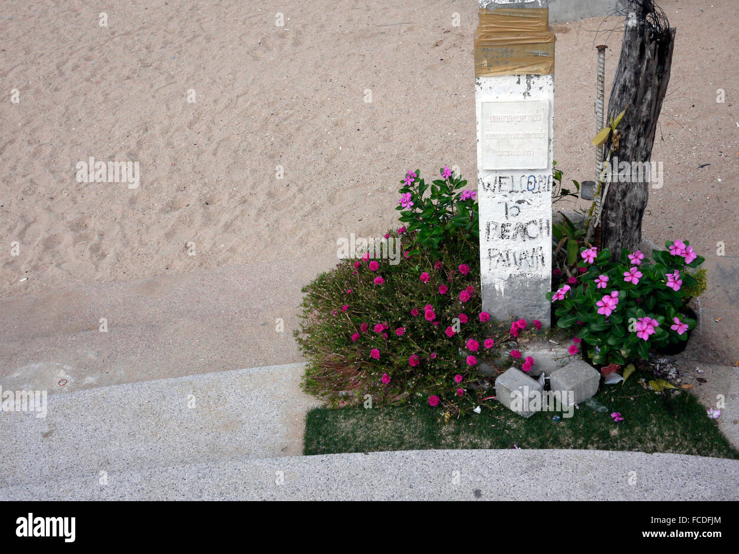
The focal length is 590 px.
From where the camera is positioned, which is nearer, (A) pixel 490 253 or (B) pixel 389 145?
(A) pixel 490 253

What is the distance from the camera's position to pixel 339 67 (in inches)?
345

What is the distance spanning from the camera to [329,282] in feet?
15.5

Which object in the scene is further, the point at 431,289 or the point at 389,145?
the point at 389,145

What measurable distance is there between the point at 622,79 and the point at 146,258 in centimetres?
466

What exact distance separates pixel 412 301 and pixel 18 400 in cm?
288

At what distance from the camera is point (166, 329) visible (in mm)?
4947

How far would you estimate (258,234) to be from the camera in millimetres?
6229

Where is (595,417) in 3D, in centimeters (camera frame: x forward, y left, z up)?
(358, -137, -85)

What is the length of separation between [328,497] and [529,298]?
1.84m

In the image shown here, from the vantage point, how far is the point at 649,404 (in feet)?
11.8

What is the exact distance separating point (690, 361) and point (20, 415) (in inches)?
177

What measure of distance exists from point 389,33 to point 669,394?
24.4ft

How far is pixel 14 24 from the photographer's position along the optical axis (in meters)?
10.3

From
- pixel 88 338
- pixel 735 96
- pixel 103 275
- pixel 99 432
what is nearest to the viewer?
pixel 99 432

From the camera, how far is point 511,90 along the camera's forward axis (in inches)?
134

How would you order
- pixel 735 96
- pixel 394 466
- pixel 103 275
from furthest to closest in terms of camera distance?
pixel 735 96 → pixel 103 275 → pixel 394 466

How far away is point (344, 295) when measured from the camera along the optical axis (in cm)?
450

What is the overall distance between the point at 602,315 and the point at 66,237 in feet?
18.1

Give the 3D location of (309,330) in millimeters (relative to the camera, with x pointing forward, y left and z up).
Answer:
(4503, 456, -407)

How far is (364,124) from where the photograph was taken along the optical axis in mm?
7680

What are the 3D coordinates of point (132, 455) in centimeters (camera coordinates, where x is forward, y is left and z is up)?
(363, 146, -109)

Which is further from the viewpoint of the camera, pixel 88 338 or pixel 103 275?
pixel 103 275
